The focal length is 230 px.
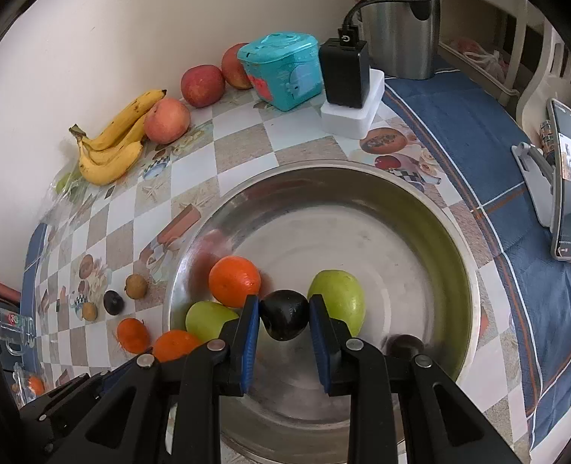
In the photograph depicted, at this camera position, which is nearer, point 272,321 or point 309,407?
point 272,321

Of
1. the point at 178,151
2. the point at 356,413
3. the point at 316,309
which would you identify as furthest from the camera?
the point at 178,151

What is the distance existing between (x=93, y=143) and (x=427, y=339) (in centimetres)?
54.1

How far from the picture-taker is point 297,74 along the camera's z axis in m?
0.218

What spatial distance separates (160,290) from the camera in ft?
0.678

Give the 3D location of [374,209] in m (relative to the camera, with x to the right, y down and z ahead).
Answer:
(0.071, -0.018, 0.175)

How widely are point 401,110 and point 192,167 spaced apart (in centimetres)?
26.3

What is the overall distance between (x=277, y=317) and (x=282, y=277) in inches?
2.91

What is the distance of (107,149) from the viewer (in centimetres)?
31.5

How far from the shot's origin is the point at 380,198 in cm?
16.9

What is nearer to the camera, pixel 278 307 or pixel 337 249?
pixel 278 307

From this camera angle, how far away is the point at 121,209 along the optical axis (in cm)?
27.2

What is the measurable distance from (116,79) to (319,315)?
49.2 cm

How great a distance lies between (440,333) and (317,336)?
0.108 meters

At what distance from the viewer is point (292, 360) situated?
15.4 cm

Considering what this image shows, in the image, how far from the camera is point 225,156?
251mm

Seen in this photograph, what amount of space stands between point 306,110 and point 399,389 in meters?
0.282

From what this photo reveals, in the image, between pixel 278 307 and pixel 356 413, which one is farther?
pixel 278 307

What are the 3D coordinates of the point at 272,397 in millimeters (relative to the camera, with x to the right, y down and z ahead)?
(-9, 126, 144)

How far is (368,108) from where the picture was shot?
7.81 inches

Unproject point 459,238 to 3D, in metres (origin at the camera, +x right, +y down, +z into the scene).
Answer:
(0.120, 0.003, 0.126)

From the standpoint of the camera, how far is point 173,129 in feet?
0.900

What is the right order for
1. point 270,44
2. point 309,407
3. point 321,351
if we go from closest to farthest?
point 321,351 → point 309,407 → point 270,44
